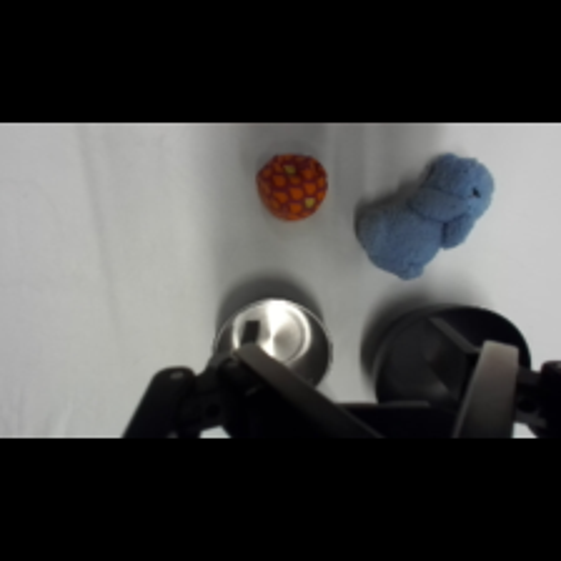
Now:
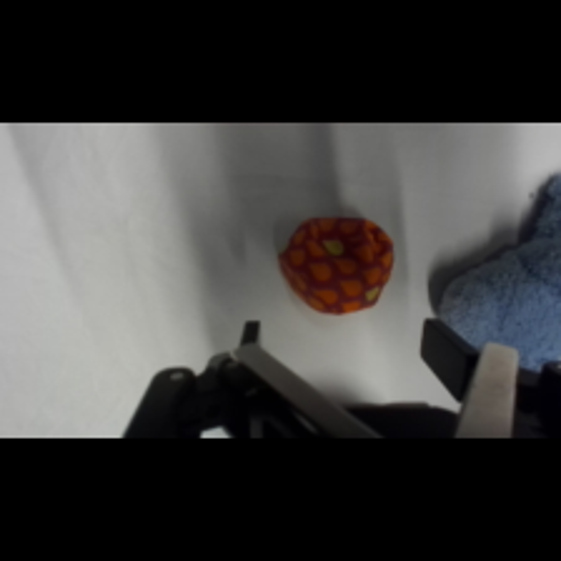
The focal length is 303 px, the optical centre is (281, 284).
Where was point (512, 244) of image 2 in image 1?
[411, 196]
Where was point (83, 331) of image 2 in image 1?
[120, 212]
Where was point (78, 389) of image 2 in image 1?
[109, 254]
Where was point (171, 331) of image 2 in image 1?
[179, 222]
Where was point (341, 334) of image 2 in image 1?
[293, 242]
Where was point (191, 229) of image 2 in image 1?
[202, 152]
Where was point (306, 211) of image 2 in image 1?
[279, 152]
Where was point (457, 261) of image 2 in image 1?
[374, 203]
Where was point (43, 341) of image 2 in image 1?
[91, 215]
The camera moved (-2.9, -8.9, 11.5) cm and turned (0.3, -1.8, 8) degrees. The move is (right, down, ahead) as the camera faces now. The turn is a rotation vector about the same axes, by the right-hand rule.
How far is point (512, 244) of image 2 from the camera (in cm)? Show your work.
In image 1: (411, 196)
Lens distortion: small
With the camera's turn undone = (411, 196) rotated by (-0.3, 1.8, -8) degrees = (409, 178)
Disparity in x = 409 − 512 = -103 px
Pixels from centre = 409 − 281 = 128 px
Depth = (focal length × move right − pixels from centre × move ahead) / disparity = (303 × (-2.9) − 128 × 11.5) / (-103) = (-878.7 − 1472) / (-103) = -2350.7 / (-103) = 22.8 cm
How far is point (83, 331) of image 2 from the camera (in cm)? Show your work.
In image 1: (120, 212)
Lens distortion: small
With the camera's turn undone = (120, 212) rotated by (-0.3, 1.8, -8) degrees = (124, 237)
Disparity in y = 237 − 331 = -94 px
Pixels from centre = 237 − 284 = -47 px
Depth = (focal length × move down − pixels from centre × move ahead) / disparity = (303 × (-8.9) − (-47) × 11.5) / (-94) = (-2696.7 − (-540.5)) / (-94) = -2156.2 / (-94) = 22.9 cm
